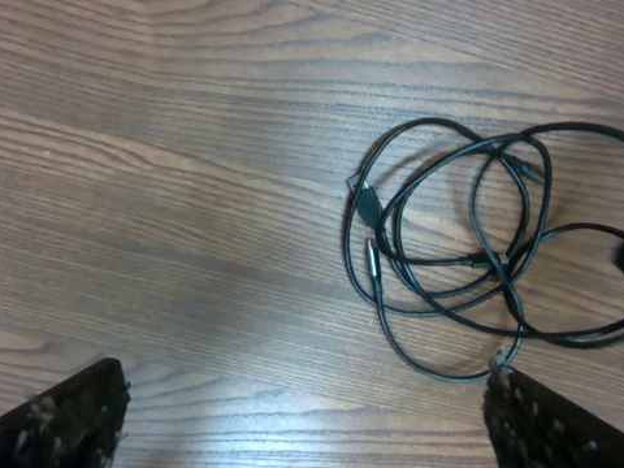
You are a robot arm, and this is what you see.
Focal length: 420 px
How much distance separates the camera from the spot at pixel <315, 432> (millimetres)?

342

Find the distance between the spot at pixel <377, 235> and the camera. Use millimetres.

323

dist the spot at pixel <316, 255> to the spot at pixel <315, 432> (millimetres)?

146

The spot at pixel <57, 414> — depth (millimetres)?

70

The spot at pixel <316, 255> — depth (millimetres)?

324

